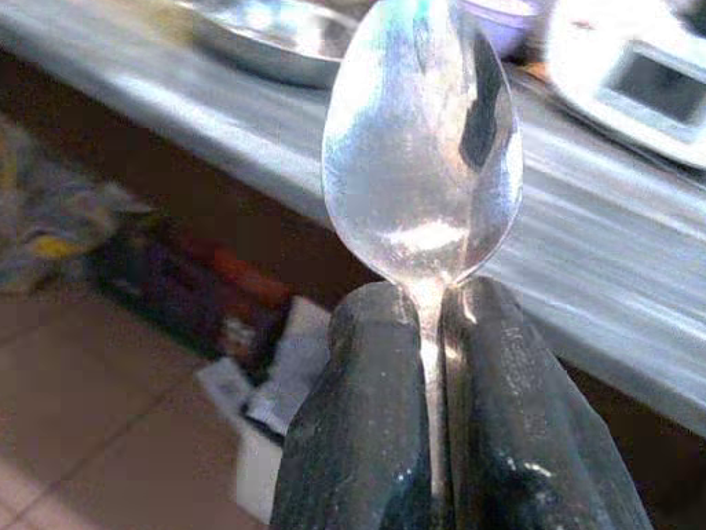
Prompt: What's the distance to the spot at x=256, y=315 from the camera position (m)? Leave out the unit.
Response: 1.033

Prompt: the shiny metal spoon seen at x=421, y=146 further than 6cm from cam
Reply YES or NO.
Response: YES

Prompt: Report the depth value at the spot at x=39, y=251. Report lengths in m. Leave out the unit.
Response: 1.039

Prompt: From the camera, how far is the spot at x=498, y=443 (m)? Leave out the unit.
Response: 0.059

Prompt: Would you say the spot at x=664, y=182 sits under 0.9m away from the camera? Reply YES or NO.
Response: YES

